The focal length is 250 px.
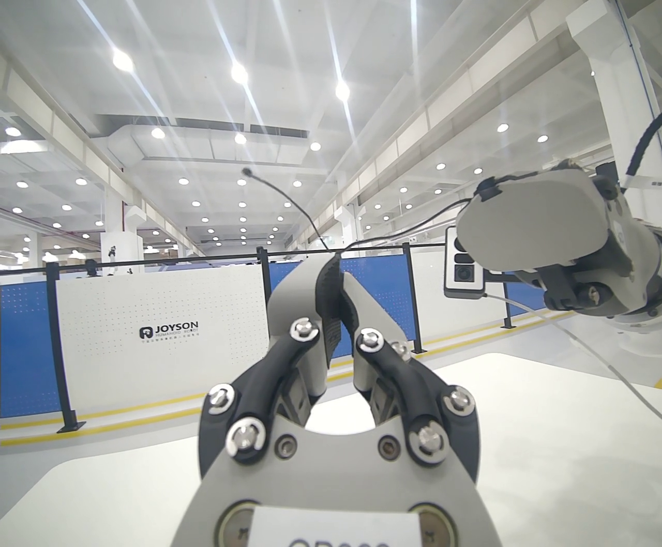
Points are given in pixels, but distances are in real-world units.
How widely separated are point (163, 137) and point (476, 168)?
5.84 m

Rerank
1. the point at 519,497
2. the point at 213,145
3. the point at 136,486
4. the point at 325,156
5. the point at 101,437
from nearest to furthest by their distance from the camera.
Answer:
the point at 519,497, the point at 136,486, the point at 101,437, the point at 213,145, the point at 325,156

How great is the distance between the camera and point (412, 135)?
4.43 m

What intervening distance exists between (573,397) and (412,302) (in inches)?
84.01

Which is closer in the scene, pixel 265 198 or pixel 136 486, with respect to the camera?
pixel 136 486

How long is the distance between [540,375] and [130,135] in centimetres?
534.3

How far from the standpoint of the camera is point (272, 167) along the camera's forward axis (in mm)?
4917

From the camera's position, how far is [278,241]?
23.736 feet

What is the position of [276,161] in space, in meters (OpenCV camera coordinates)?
(-1.151, -2.203, 4.811)

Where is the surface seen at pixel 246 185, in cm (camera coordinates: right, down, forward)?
(-191.6, -191.2, 529.7)

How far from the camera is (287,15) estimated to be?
8.573 feet

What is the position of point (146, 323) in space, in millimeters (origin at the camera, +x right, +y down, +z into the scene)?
(-1409, 371, 1787)

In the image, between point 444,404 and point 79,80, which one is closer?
point 444,404

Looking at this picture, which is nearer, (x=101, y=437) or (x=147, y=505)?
(x=147, y=505)

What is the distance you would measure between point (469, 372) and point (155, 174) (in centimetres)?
584.2

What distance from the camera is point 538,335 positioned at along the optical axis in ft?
8.49

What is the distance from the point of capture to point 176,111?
3.46 m

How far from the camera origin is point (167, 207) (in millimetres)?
5540

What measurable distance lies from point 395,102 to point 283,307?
490.7cm

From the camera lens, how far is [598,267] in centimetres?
11.4

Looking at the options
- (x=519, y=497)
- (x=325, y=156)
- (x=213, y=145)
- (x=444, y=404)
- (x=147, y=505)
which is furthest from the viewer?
(x=325, y=156)

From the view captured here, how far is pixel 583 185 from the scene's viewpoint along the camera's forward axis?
0.285 feet

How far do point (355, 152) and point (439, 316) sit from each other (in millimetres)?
3733
